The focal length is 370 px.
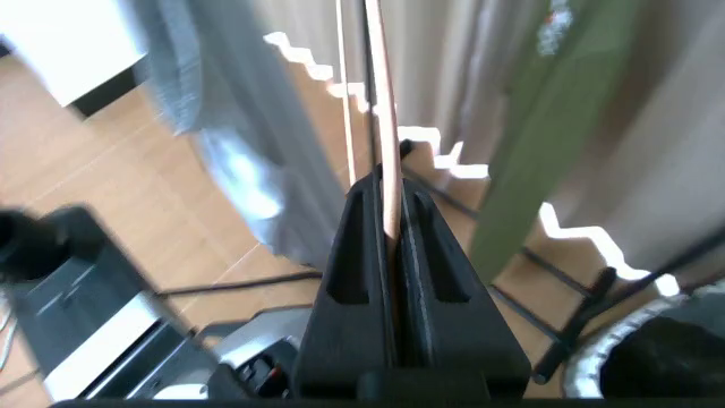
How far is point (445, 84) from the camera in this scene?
3.331 ft

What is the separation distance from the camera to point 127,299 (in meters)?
0.45

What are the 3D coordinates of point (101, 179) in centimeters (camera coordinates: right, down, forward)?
(-100.6, -9.3, 142.2)

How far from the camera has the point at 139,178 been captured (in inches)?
54.88

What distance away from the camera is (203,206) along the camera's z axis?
1.29 m

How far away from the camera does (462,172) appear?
1.18 m

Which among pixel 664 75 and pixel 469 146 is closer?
pixel 664 75

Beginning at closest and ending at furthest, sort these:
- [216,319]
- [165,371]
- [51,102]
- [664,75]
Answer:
[165,371] → [664,75] → [216,319] → [51,102]

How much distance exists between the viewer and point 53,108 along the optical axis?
1668 mm

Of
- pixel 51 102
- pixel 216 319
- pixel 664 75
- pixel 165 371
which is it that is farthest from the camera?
pixel 51 102

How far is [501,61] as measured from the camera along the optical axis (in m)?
0.84

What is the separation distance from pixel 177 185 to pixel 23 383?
0.72m

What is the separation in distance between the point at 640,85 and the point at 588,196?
1.280 ft

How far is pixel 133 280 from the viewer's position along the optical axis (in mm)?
461

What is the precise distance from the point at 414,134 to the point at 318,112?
1.258ft

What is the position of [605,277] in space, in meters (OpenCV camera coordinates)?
(0.663, 0.199, 0.992)

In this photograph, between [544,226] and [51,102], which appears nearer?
[544,226]

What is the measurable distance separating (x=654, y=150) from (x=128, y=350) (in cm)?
102.5

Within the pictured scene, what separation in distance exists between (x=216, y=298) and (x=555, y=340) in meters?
0.95

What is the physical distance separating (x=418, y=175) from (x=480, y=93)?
0.34 m

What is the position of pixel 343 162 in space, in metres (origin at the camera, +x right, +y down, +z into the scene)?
(-0.058, -0.144, 1.303)

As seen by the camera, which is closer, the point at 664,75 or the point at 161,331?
the point at 161,331

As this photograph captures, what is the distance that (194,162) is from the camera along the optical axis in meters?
1.40
